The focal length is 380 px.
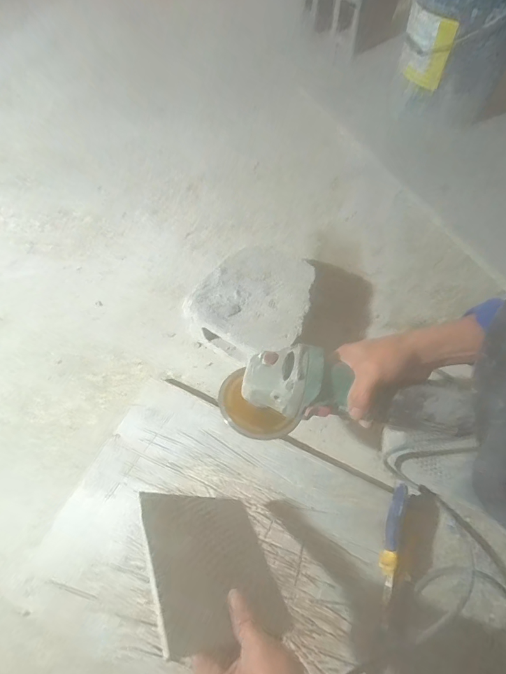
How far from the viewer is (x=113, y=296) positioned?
2.416 feet

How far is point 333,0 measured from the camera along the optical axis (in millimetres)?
1146

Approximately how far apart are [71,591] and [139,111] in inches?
46.34

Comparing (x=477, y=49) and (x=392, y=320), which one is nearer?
(x=392, y=320)

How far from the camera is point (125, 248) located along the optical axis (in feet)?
2.611

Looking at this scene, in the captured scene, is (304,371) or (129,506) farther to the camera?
(129,506)

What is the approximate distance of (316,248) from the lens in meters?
0.782

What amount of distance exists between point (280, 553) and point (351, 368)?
0.882ft

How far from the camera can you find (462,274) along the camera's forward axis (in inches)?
29.17

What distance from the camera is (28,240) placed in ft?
2.700

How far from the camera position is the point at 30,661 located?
45.0 centimetres

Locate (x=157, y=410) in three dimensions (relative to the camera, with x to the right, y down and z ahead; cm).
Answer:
(-15.0, 11.5, 58.6)

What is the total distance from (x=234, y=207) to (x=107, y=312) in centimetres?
36.3

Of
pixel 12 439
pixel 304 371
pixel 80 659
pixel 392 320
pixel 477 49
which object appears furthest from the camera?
pixel 477 49

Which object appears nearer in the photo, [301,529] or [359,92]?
[301,529]

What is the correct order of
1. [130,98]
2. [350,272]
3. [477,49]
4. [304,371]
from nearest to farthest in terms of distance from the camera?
[304,371] → [350,272] → [477,49] → [130,98]

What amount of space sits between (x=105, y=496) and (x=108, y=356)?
9.53 inches

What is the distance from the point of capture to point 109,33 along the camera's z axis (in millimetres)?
1755

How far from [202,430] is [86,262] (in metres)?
0.452

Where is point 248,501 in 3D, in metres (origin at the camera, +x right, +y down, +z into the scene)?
(-0.006, 0.228, 0.521)

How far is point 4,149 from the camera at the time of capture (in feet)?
3.329

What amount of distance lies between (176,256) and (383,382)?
53.5cm

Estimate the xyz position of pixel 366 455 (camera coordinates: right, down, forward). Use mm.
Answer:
(171, 180, 568)
